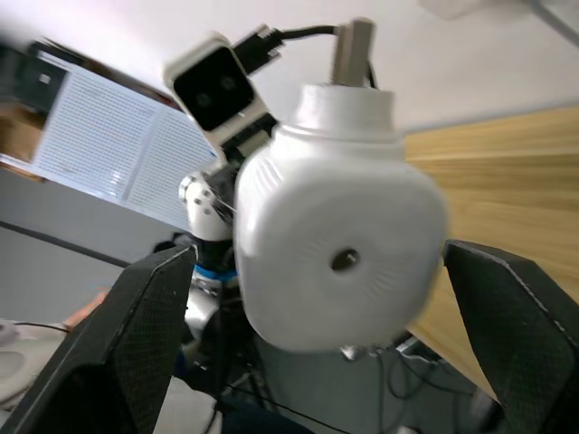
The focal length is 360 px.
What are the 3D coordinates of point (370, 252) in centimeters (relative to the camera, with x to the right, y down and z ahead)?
(2.1, 0.9, 9.2)

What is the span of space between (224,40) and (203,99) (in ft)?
0.117

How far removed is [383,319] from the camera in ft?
0.335

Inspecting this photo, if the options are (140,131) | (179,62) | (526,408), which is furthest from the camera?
(140,131)

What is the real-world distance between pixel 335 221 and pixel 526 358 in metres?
0.047

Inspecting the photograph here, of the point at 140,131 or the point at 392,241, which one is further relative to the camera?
the point at 140,131

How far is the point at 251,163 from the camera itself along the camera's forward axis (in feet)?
0.323

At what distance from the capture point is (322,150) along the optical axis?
0.084 m

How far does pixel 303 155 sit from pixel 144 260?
0.147ft

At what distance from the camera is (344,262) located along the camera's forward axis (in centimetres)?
9.5

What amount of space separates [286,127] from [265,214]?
2.5 centimetres

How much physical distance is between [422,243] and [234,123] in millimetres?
157

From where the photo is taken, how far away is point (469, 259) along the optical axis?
8.6cm

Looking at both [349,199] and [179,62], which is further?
[179,62]

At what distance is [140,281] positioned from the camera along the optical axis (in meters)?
0.071

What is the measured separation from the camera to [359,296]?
98 mm

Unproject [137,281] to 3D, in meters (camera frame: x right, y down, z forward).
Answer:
(-0.031, 0.013, 0.071)

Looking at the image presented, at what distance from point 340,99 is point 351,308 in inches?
2.21

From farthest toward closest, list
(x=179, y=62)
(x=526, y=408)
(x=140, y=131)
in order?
(x=140, y=131)
(x=179, y=62)
(x=526, y=408)

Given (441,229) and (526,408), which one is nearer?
(526,408)

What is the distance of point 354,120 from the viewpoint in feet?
0.277

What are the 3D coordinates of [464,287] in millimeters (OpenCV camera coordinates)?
(44, 17, 89)

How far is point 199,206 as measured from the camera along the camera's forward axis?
33.5 cm
